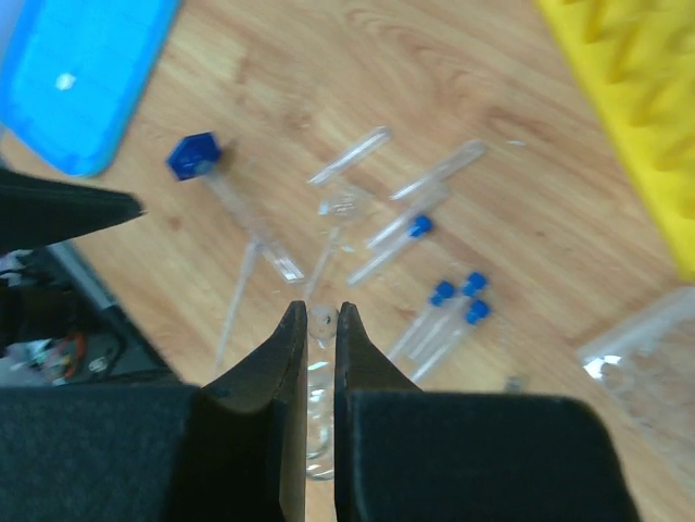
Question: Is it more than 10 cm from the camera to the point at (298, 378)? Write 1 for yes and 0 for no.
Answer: 0

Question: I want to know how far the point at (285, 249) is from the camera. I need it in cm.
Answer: 38.1 cm

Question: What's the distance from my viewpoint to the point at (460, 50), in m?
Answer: 0.324 m

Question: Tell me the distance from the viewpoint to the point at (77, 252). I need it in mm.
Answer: 505 mm

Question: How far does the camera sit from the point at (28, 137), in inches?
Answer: 21.4 in

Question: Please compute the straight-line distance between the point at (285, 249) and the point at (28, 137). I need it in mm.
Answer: 419 mm

